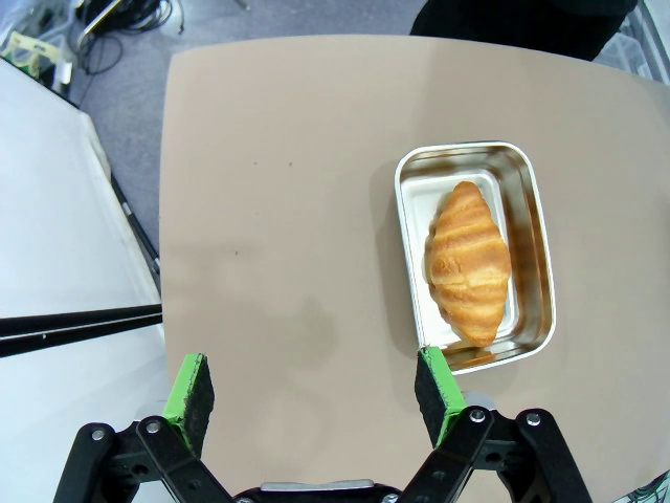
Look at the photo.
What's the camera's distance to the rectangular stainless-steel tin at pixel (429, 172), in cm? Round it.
34 centimeters.
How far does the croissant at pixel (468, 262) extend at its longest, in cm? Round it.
14 centimeters.
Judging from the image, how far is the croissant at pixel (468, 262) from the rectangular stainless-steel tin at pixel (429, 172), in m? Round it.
0.10 meters.
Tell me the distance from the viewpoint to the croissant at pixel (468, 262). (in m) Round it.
0.29 meters.
